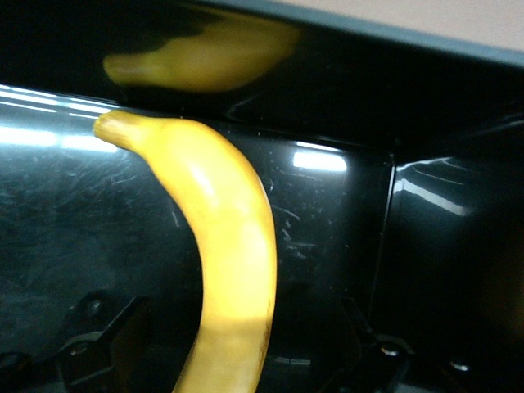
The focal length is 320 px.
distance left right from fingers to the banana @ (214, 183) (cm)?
left by 1.1
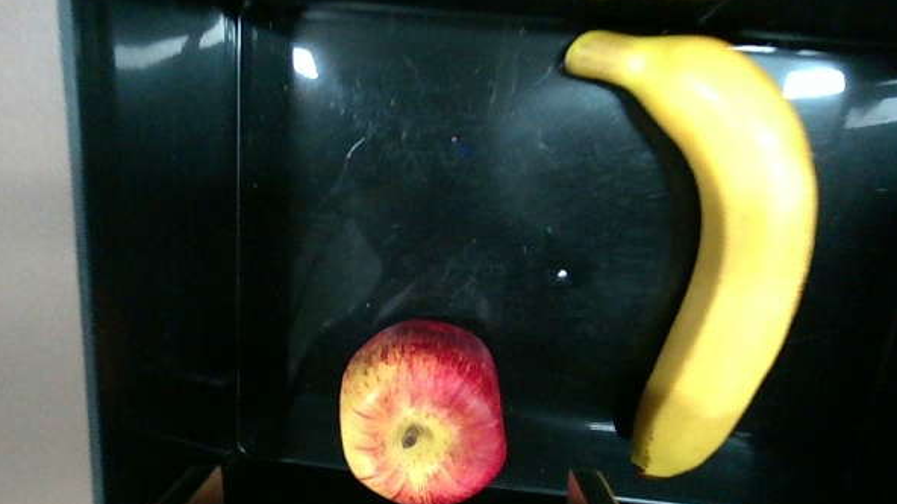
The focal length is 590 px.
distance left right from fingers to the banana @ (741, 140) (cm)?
right by 12.2
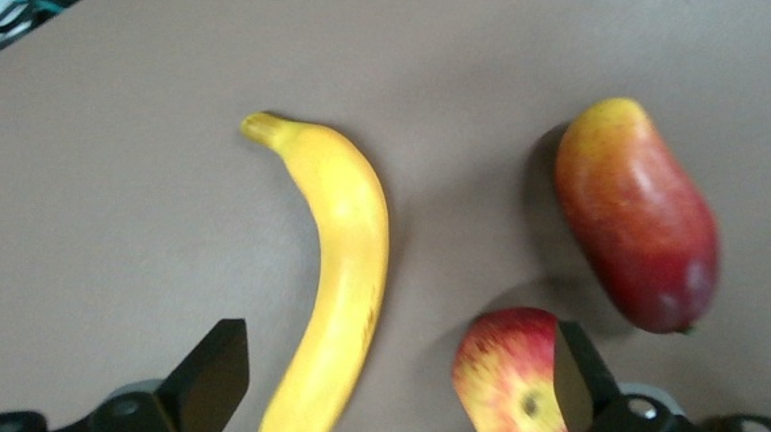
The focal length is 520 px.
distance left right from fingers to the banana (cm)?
left by 3.9
